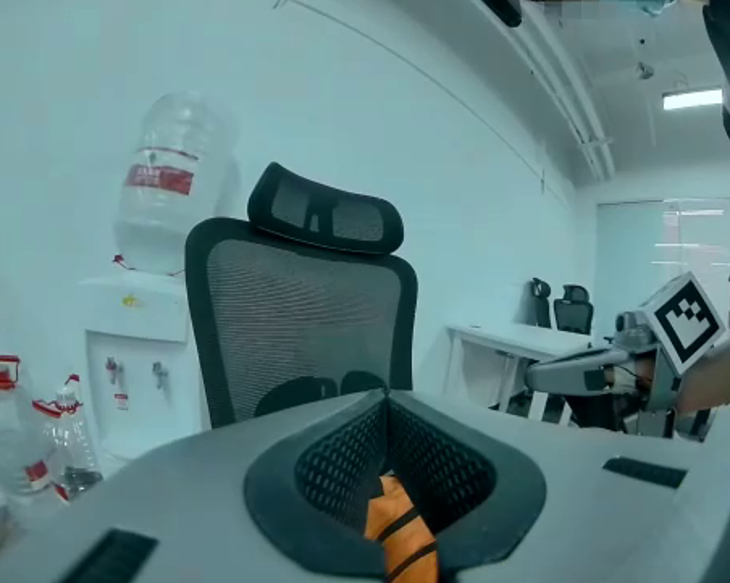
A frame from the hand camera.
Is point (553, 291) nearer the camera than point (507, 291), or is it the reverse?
point (507, 291)
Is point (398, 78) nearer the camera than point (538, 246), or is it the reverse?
point (398, 78)
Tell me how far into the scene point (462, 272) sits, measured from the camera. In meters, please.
1.35
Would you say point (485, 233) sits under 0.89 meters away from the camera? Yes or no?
No
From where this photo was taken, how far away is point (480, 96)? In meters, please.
1.36
